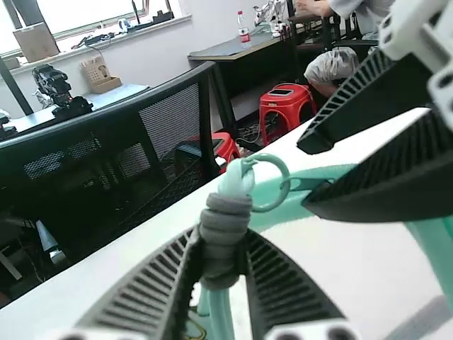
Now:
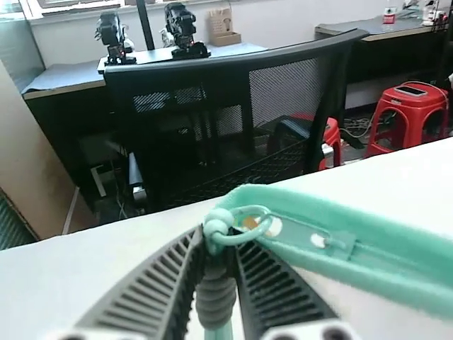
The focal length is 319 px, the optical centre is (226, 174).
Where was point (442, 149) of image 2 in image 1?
[291, 136]
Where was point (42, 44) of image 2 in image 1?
out of view
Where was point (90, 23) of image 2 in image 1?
out of view
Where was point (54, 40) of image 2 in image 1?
out of view
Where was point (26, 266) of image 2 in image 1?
out of view
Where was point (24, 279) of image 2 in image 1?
out of view
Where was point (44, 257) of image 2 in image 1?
out of view
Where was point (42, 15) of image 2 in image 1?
out of view
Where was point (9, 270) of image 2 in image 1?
out of view
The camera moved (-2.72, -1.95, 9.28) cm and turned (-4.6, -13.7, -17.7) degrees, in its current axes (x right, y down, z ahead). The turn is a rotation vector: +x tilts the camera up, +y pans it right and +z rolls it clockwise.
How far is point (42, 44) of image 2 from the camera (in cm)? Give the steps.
Match in image 1: out of view, so can't triangulate
Depth by eye ≈ 187.8 cm
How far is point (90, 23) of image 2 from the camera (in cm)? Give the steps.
Match in image 1: out of view, so can't triangulate
Depth by eye ≈ 190.7 cm
